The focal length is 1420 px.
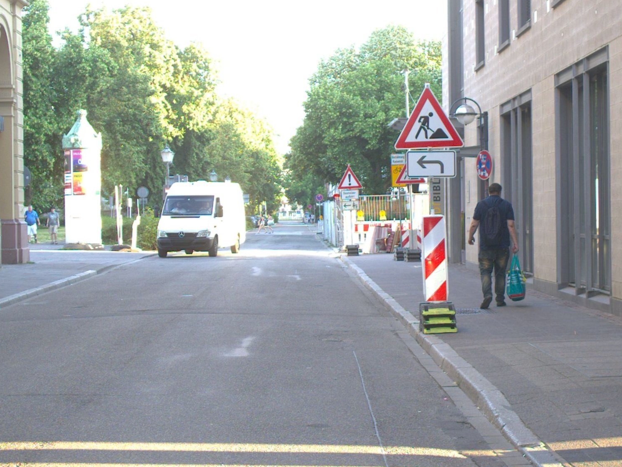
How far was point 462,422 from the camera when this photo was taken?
10.7 metres

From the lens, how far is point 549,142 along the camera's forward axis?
2374 centimetres

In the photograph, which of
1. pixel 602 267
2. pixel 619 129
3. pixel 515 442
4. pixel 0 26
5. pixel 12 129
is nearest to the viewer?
pixel 515 442

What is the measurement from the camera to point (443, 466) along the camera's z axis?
8.82 metres

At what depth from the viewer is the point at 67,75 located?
76.0 metres

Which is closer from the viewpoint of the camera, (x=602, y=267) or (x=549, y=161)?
(x=602, y=267)

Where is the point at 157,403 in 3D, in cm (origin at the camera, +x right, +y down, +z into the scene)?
(-122, 134, 1126)

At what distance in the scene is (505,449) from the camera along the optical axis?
947cm

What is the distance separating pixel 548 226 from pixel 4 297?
370 inches

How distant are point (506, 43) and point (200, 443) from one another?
2030cm

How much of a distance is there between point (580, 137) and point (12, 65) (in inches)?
787

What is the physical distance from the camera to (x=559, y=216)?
74.9 feet

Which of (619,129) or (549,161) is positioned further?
(549,161)

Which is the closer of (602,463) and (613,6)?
(602,463)

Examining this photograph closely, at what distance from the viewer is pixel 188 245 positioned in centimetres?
4540

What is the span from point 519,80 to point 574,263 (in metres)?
6.20

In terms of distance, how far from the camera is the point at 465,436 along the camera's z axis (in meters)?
10.0

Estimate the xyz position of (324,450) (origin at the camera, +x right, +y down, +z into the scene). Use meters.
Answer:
(0.09, 1.39, 9.17)

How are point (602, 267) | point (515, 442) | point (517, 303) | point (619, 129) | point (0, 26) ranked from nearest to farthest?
point (515, 442) → point (619, 129) → point (602, 267) → point (517, 303) → point (0, 26)

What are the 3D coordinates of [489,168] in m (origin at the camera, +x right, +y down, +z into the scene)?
(3.64, -1.33, 29.07)

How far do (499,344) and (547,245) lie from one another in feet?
28.6

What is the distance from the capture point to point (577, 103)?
21747mm

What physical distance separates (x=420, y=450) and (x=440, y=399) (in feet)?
8.84
